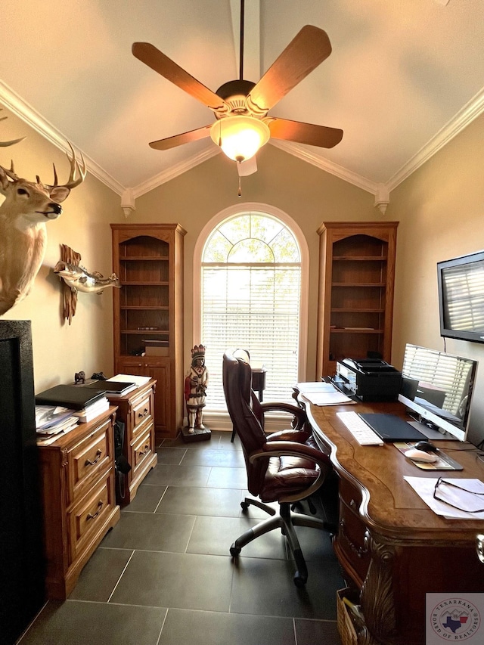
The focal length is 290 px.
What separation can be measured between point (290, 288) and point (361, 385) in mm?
1619

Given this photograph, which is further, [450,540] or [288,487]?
[288,487]

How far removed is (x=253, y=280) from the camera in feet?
11.5

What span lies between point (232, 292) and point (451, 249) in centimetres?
215

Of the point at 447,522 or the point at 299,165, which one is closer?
the point at 447,522

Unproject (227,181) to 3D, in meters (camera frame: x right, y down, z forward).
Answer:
(-0.17, -1.64, 3.40)

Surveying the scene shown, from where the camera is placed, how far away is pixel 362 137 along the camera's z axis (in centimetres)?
264

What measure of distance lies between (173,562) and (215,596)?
1.11 ft

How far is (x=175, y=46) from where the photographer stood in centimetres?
202

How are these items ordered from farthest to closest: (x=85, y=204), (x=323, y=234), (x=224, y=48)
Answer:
(x=323, y=234), (x=85, y=204), (x=224, y=48)

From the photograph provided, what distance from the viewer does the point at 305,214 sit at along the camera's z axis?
3375 mm

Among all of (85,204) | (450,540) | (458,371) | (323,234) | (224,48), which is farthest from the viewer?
(323,234)

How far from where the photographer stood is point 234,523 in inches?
80.8

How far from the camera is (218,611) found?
4.83 feet

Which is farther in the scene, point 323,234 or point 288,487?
point 323,234

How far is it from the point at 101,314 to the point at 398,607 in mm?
3076

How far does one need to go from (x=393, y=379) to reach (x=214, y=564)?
5.46 ft

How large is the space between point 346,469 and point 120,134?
301 centimetres

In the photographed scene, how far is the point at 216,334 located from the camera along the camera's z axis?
3568 millimetres

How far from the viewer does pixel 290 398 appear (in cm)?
351

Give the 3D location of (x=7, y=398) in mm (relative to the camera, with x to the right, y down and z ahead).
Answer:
(-1051, 339, 1314)

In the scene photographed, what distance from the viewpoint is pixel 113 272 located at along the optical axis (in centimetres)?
325

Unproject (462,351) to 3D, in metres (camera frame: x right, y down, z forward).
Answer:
(1.49, 0.19, 1.98)
